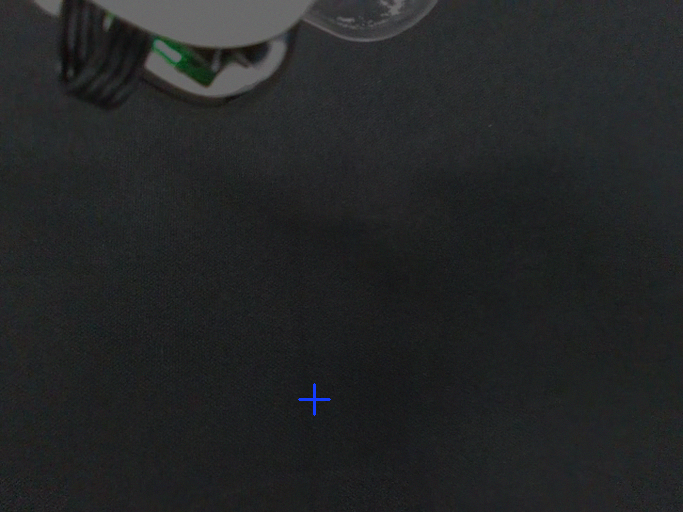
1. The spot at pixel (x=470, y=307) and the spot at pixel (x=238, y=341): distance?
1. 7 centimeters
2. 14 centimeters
1
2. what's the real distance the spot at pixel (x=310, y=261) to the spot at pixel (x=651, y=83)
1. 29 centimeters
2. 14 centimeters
2
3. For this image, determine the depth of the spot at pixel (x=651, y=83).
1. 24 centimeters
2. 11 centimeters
1
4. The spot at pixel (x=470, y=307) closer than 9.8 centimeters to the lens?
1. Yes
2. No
2
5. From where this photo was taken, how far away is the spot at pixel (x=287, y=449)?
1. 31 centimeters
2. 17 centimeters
2
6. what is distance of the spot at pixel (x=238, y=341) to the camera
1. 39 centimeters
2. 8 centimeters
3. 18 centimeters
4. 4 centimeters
3
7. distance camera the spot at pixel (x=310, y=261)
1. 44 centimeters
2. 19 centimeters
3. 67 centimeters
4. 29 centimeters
2
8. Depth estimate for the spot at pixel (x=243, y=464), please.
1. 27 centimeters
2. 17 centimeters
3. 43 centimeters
2
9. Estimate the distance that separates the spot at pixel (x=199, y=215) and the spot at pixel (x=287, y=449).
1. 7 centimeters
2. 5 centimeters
1
